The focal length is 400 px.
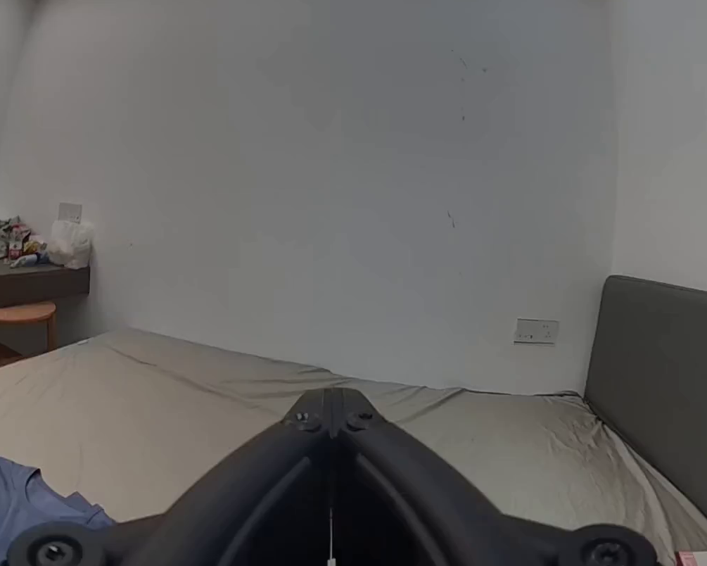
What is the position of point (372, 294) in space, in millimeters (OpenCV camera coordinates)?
(72, 45, 1511)

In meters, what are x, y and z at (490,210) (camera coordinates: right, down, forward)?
(0.516, -0.258, 1.425)

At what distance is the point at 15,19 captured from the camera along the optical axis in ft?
4.873

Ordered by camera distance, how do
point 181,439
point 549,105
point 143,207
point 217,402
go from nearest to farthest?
point 181,439 < point 217,402 < point 549,105 < point 143,207

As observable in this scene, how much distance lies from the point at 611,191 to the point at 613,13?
30.76 inches

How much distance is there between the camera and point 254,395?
4.048ft

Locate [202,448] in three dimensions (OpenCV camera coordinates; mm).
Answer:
(-360, 416, 890)

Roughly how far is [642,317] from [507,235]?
582mm

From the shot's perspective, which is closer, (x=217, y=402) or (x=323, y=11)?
(x=217, y=402)

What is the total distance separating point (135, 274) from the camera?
5.359 feet

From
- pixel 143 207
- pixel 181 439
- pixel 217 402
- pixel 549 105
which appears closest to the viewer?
pixel 181 439

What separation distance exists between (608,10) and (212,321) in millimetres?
2196

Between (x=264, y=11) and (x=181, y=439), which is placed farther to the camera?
(x=264, y=11)

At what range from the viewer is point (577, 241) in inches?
55.05

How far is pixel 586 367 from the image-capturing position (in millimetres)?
1445

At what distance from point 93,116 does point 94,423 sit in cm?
152.7

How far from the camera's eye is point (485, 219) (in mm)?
1432

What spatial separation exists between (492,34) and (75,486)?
194.2 cm

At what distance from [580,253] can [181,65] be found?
6.153 ft

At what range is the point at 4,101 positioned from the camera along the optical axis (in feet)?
5.363

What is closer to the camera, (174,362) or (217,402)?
(217,402)

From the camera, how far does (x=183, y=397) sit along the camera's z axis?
1134 mm

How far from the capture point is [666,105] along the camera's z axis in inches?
38.36
